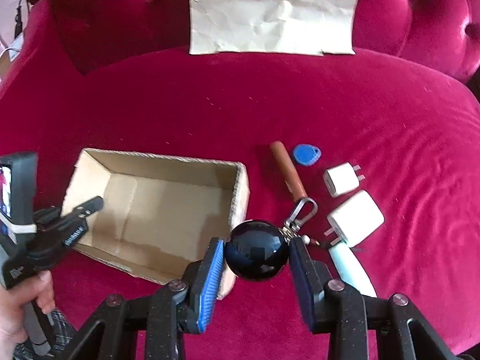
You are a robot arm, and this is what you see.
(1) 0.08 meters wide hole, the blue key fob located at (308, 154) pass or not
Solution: yes
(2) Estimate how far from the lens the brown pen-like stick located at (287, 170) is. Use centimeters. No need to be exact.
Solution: 25 centimeters
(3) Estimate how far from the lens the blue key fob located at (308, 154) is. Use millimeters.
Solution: 262 millimeters
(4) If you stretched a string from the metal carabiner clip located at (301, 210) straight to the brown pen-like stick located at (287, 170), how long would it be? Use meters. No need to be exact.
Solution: 0.05 meters
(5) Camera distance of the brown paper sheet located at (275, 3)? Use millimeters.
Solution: 293 millimeters
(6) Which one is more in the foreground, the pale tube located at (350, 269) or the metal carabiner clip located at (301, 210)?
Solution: the pale tube
